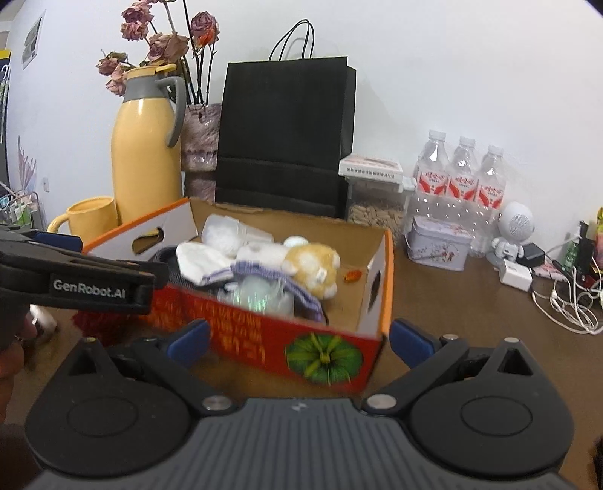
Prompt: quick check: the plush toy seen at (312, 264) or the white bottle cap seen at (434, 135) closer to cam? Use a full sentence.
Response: Out of the plush toy seen at (312, 264) and the white bottle cap seen at (434, 135), closest to the camera is the plush toy.

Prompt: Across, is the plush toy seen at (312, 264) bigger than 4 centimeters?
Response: Yes

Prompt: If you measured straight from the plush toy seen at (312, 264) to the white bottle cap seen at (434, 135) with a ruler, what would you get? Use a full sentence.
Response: distance from the plush toy seen at (312, 264) to the white bottle cap seen at (434, 135) is roughly 381 millimeters

